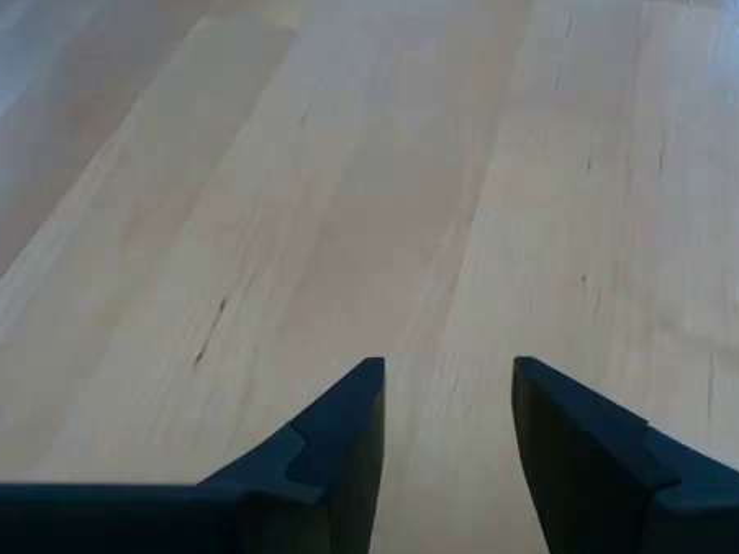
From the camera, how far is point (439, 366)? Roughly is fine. about 145 millimeters
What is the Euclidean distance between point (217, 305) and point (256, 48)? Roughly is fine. about 120 millimeters
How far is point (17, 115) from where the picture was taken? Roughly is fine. about 209 millimeters
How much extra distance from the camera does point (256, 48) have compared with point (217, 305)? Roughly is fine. about 62 millimeters
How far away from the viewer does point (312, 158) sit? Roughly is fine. about 188 millimeters
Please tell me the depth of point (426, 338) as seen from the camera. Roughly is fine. about 150 millimeters
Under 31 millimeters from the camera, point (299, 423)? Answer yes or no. no
